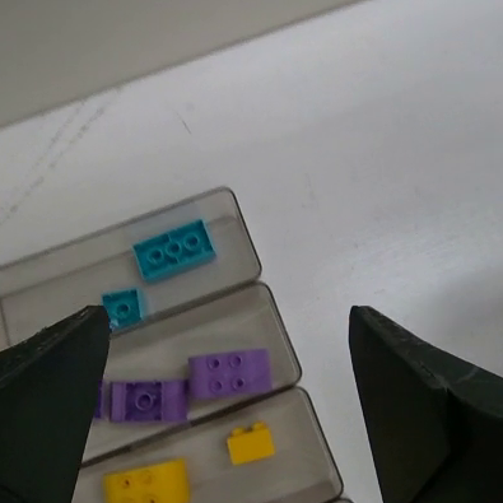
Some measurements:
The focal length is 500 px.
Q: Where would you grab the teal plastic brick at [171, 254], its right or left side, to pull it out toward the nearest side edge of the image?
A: left
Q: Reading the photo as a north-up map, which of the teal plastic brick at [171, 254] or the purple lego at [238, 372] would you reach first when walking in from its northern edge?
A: the teal plastic brick
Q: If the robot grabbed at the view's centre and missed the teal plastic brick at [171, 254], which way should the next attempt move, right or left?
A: left
